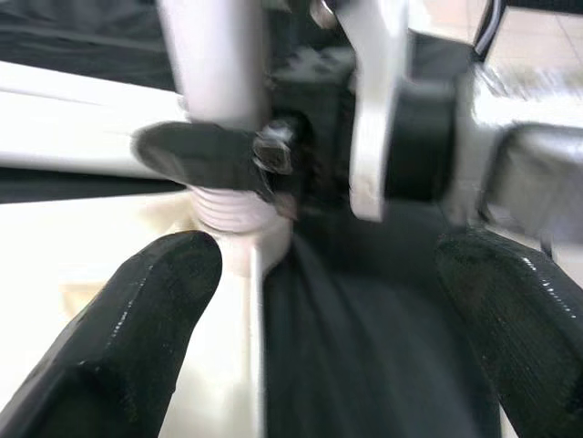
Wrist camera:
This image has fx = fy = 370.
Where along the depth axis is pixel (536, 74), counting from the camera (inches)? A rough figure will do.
4 in from the camera.
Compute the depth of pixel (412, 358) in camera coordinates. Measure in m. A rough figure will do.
Close to 0.18 m.
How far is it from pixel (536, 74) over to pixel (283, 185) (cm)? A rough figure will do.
That's roughly 8 cm.
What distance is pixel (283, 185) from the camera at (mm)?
I'd say 126 mm.
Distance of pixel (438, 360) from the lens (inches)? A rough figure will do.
Roughly 7 in.
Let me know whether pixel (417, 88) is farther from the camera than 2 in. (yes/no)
Yes.
